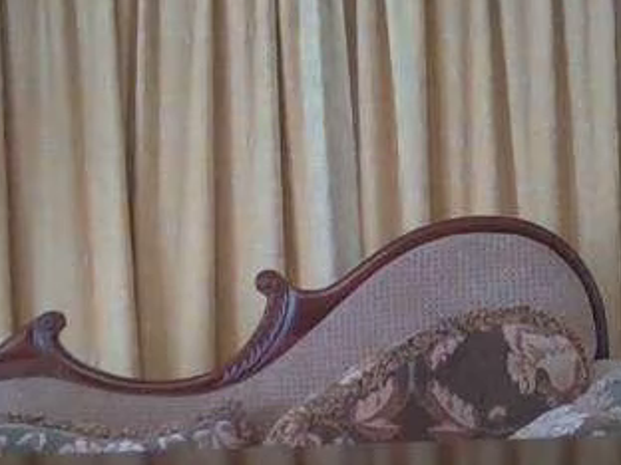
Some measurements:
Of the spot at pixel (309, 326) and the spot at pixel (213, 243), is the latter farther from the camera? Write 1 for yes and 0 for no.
1
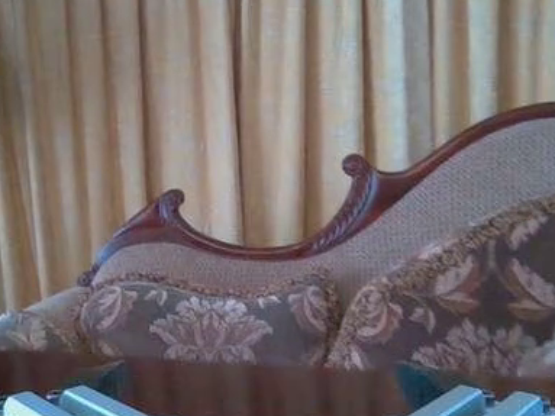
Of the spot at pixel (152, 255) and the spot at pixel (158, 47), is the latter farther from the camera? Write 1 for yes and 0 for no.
1
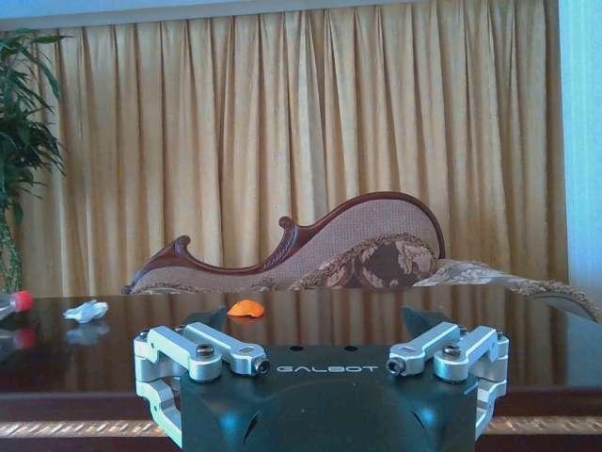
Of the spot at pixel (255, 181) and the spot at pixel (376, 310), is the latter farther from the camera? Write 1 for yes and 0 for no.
0
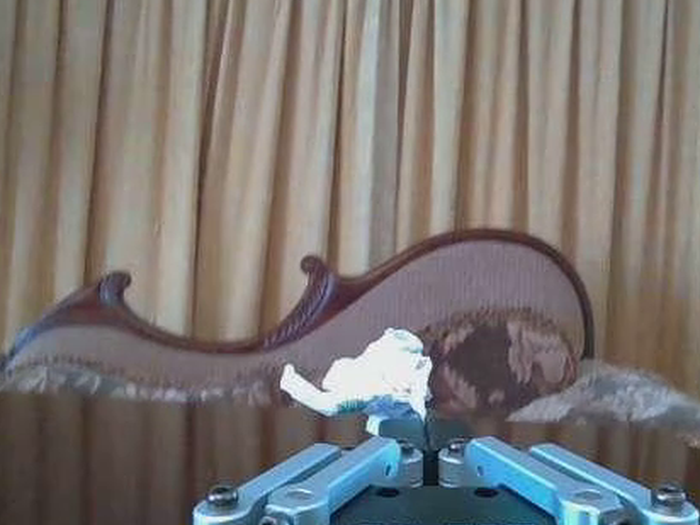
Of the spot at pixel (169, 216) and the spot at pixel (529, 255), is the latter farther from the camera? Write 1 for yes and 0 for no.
0
